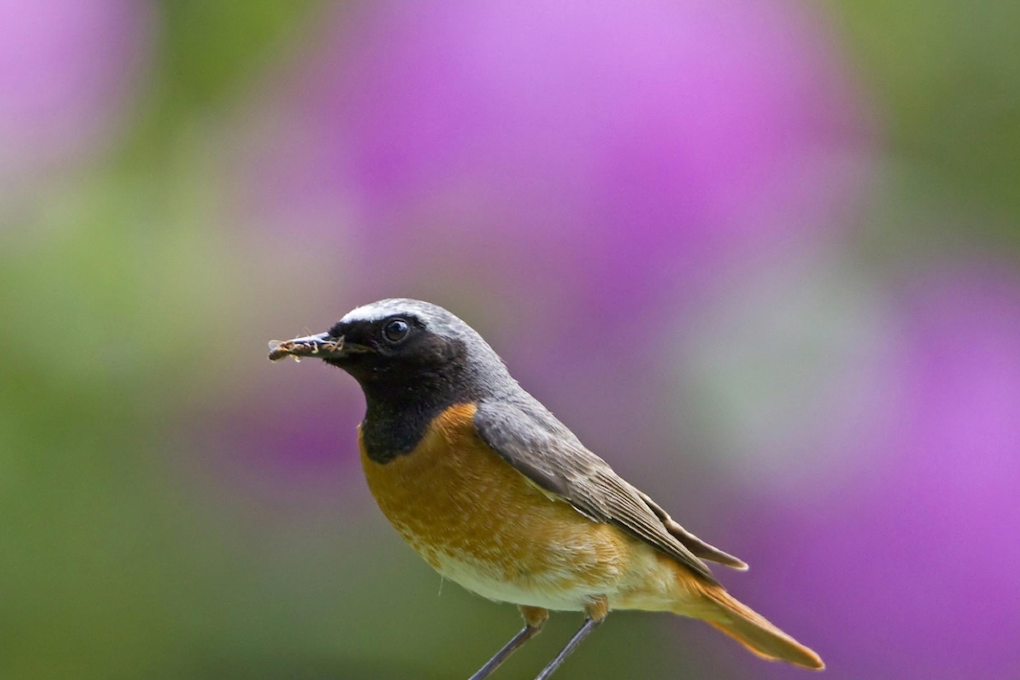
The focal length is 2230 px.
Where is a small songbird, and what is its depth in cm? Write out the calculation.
Location: (514, 494)
Opposite edges: (323, 334), (823, 664)
Span in the image = sqrt((823 - 323)^2 + (664 - 334)^2) = 599 px
Real span ≈ 13.2 cm
Depth = focal length * real span / span in the image = 2230 * 13.2 / 599 = 49.1 cm
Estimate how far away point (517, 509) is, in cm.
49.5
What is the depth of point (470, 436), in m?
0.488
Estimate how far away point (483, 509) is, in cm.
49.1
